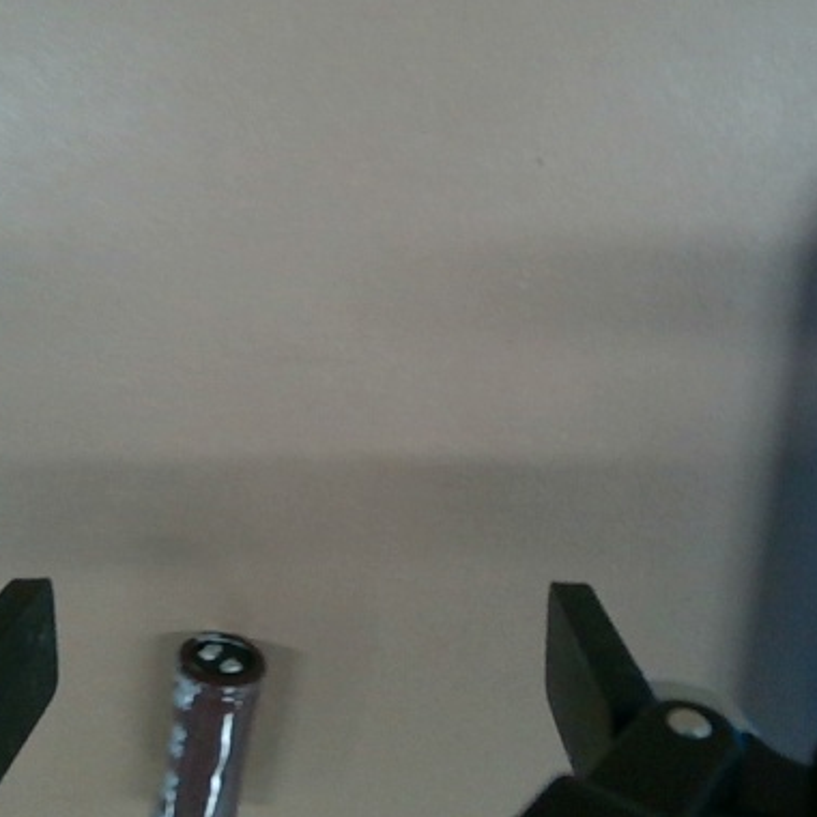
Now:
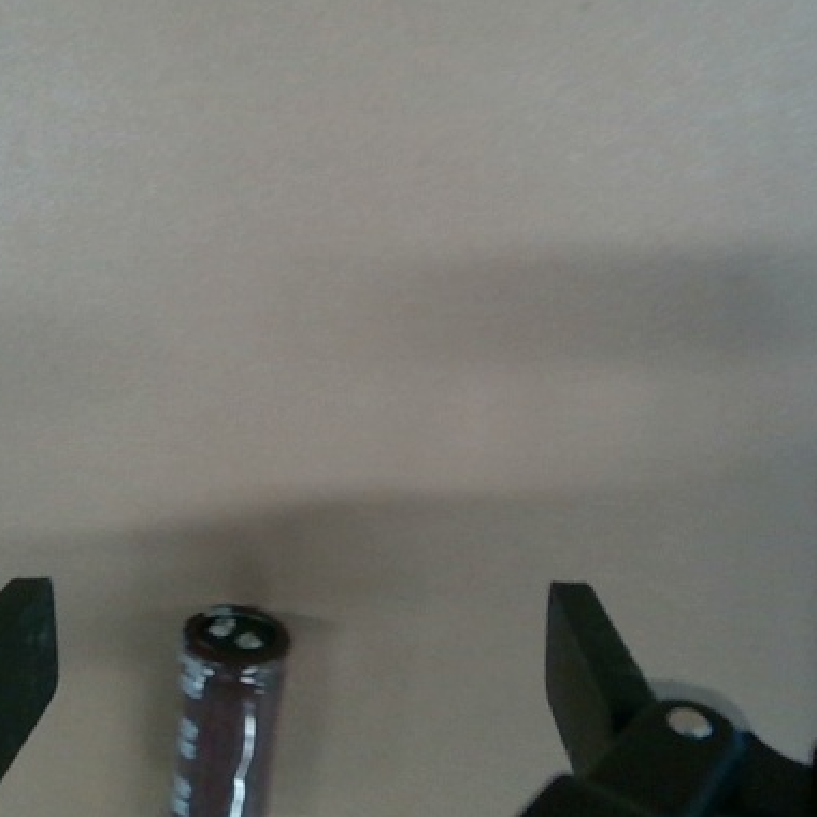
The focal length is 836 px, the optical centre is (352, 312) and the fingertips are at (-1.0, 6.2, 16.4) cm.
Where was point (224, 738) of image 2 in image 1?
[206, 743]
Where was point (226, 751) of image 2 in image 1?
[207, 754]
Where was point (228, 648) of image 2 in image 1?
[214, 671]
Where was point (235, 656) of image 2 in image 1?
[219, 678]
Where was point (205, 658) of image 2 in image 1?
[194, 678]
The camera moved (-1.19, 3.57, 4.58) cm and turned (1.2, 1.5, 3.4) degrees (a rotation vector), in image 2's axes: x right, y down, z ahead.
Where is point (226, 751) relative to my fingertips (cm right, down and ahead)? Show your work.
Same point in image 1: (207, 754)
Lens distortion: small, but the parallax is too slight for a reliable depth
Depth by eye ≈ 21.2 cm
Right of the camera = (x - centre x) · depth / focal length = (226 - 352) · 21.2 / 836 = -3.2 cm
Down from the camera = (y - centre y) · depth / focal length = (751 - 312) · 21.2 / 836 = 11.1 cm
Offset = (right, down, depth) - fingertips = (-3.2, 11.1, 21.2) - (-1.0, 6.2, 16.4) = (-2.2, 4.9, 4.8) cm
Would the fingertips close on that exact spot? no
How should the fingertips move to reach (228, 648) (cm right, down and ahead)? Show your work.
Same point in image 1: (214, 671)
Lens distortion: small
Without the rotation = (214, 671) rotated by (-1.2, -1.5, -3.4) degrees = (212, 702)
Shift in y = 702 - 648 = 54 px
Pixels from centre = 702 - 312 = 390 px
Depth = (focal length · move down - pixels from centre · move ahead) / shift = (836 · 3.57 - 390 · 4.58) / 54 = (2984.52 - 1786.2) / 54 = 1198.32 / 54 = 22.2 cm
Right of the camera = (x - centre x) · depth / focal length = (228 - 352) · 22.2 / 836 = -3.3 cm
Down from the camera = (y - centre y) · depth / focal length = (648 - 312) · 22.2 / 836 = 8.9 cm
Offset = (right, down, depth) - fingertips = (-3.3, 8.9, 22.2) - (-1.0, 6.2, 16.4) = (-2.3, 2.7, 5.8) cm
Would the fingertips close on that exact spot? no
